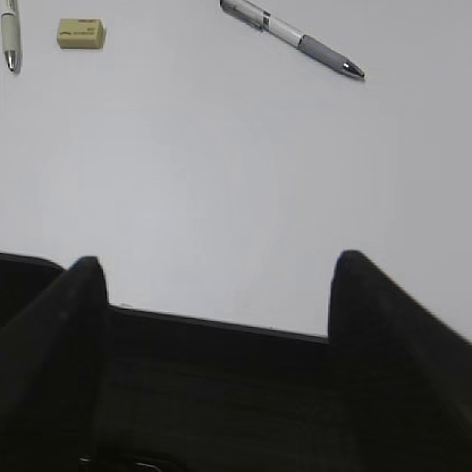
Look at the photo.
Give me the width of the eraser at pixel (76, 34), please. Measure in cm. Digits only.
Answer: 2
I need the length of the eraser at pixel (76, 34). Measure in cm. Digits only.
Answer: 4
